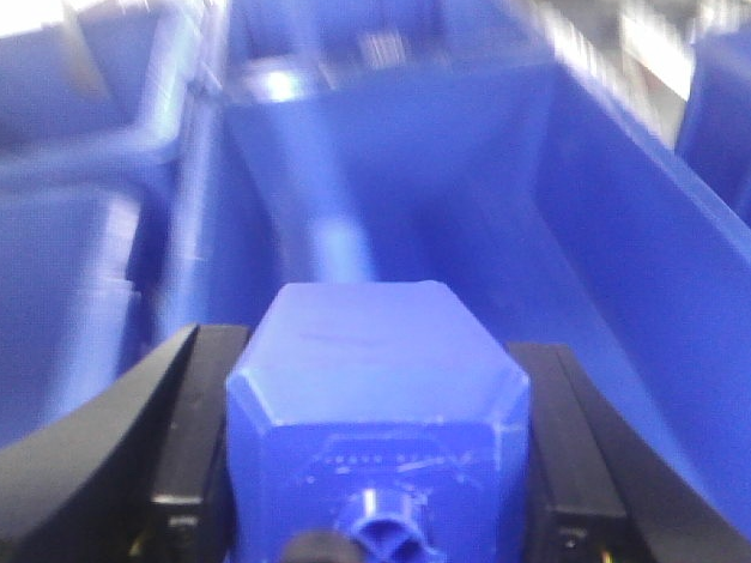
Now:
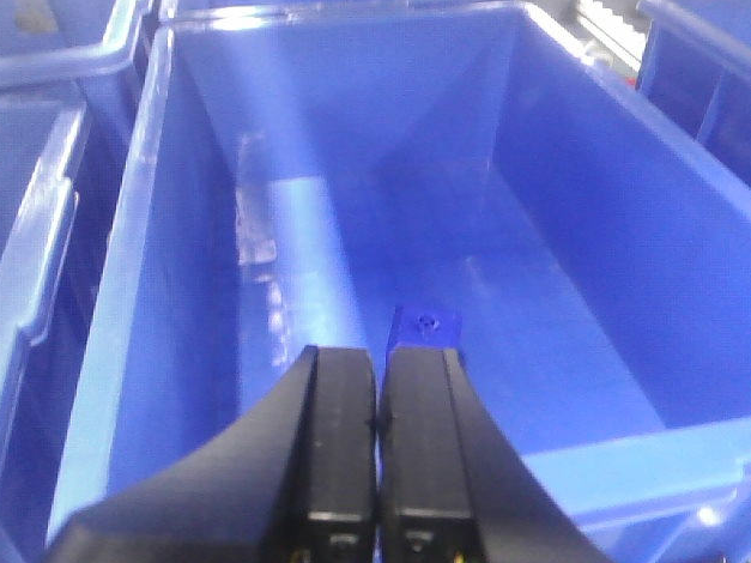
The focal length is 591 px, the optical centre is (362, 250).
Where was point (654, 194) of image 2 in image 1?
[697, 279]
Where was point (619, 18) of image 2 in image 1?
[663, 34]
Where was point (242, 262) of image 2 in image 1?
hidden
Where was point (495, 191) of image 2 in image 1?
[534, 238]
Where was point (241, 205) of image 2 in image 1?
[284, 258]
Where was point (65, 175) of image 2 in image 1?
[124, 276]
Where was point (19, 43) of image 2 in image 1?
[70, 96]
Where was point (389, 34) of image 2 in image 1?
[427, 92]
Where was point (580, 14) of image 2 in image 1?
[621, 31]
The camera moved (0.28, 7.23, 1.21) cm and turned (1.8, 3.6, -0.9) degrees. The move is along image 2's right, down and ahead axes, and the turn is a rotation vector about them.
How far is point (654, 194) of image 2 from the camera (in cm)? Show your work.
In image 1: (697, 279)
Lens distortion: small
With the camera's turn undone = (697, 279) rotated by (-1.8, -3.6, 0.9) degrees = (650, 301)
Shift in y = 301 - 194 = 107 px
Pixels from centre = 301 - 250 = 51 px
Depth = (focal length * move down - pixels from centre * move ahead) / shift = (591 * 7.23 - 51 * 1.21) / 107 = (4272.93 - 61.71) / 107 = 4211.22 / 107 = 39.4 cm
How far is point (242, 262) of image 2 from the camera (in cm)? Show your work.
In image 1: hidden, so can't triangulate
Depth by eye ≈ 54.2 cm
